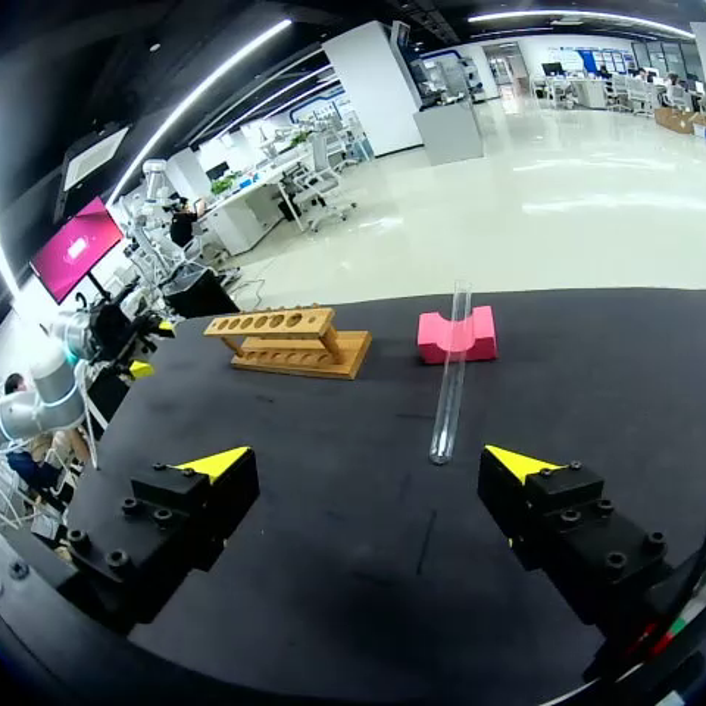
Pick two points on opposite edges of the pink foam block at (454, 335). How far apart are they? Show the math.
Physical size ≈ 7.9 cm
Edge pixels: (419, 338), (495, 332)
Size in the image = √((495 − 419)² + (338 − 332)²) = 76 px
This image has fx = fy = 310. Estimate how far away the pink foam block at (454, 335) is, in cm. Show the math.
Depth = focal length × physical size ÷ size in the image = 310 × 7.9 ÷ 76 = 32.2 cm
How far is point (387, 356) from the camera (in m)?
0.372
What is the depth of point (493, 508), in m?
0.092
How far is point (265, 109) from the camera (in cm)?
491.2
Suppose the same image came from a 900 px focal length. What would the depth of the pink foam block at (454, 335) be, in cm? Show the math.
Depth = focal length × physical size ÷ size in the image = 900 × 7.9 ÷ 76 = 93.6 cm
